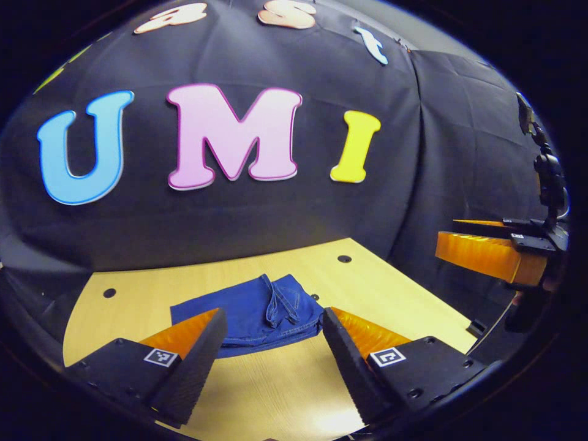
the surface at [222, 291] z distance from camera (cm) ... 49
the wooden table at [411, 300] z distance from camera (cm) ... 50
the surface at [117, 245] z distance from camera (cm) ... 41
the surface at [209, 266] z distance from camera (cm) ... 61
